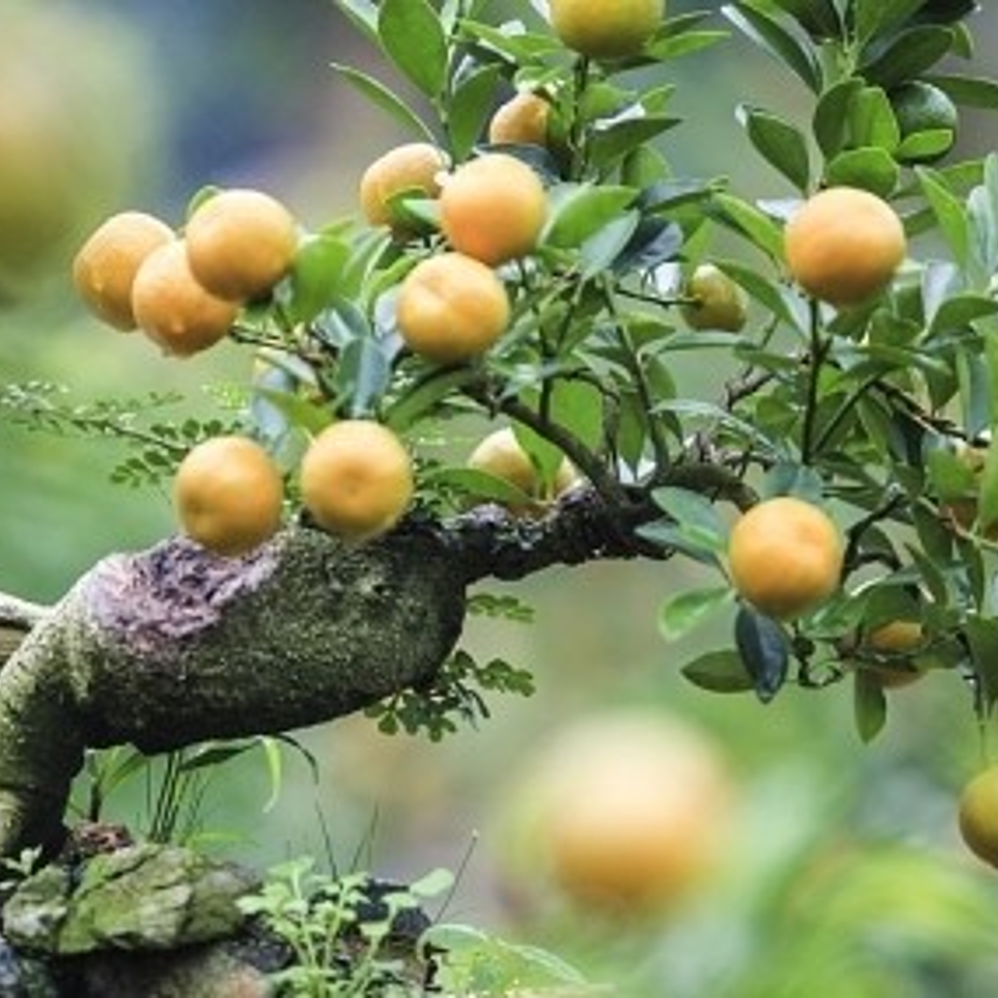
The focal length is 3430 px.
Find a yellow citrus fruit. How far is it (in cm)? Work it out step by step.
Position in the image: (628, 810)
Endpoints: (523, 817), (730, 803)
Size in the image = sqrt((730 - 523)^2 + (817 - 803)^2) = 207 px
Physical size ≈ 3.3 cm
Distance from the camera = focal length * physical size / size in the image = 3430 * 3.3 / 207 = 54.7 cm
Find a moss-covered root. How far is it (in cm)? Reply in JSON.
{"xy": [190, 667], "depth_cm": 117.3}
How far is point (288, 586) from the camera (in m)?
1.172
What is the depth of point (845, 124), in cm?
109.1
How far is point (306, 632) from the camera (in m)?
1.172
